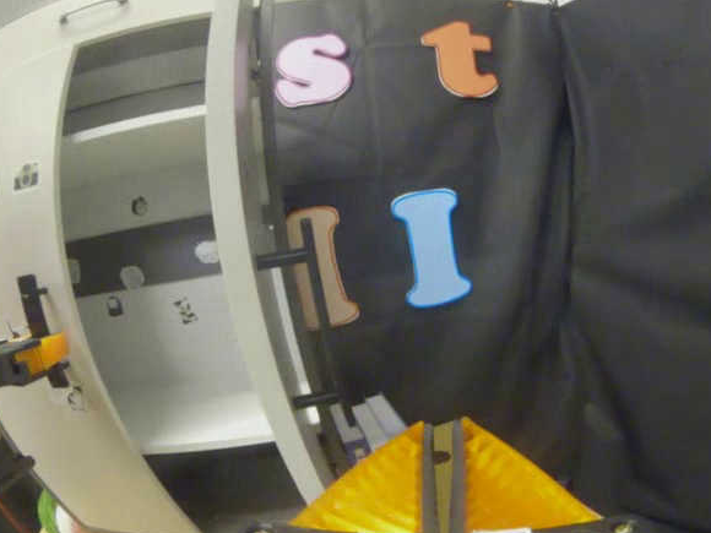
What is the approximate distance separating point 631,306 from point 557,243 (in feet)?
0.711

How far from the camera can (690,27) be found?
1.228 feet

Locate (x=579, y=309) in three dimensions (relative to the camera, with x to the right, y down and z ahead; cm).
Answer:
(44.5, 10.1, 69.7)

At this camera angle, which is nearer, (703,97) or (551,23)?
(703,97)

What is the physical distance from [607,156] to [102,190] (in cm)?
92.4

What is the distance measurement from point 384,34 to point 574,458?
1182 mm

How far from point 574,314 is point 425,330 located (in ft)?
1.033

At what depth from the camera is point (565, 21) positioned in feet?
2.104

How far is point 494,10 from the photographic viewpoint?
2.307 ft

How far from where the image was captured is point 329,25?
2.282ft

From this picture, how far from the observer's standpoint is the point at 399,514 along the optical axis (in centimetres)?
8.3

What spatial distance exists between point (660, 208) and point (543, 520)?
66.2 cm

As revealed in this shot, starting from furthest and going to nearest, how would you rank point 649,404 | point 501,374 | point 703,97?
point 501,374, point 649,404, point 703,97

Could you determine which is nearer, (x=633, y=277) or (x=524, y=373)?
(x=633, y=277)

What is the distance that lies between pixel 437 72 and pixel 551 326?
0.651 metres

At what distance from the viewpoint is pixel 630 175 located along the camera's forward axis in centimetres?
56.1

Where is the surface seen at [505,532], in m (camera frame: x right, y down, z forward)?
(0.029, 0.067, 0.064)

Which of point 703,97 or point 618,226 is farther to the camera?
point 618,226

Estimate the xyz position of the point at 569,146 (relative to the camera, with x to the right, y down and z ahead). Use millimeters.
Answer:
(432, -288, 695)

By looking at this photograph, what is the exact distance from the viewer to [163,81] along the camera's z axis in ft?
1.740

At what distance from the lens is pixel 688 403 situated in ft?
1.549

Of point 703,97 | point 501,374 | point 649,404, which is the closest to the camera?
point 703,97

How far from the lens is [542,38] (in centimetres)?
67.8
